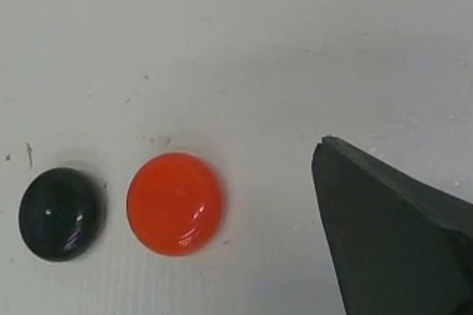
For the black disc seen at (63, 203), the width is 0.046 m.
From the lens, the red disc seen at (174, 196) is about 0.269 m away.
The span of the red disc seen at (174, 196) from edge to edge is 0.048 m.
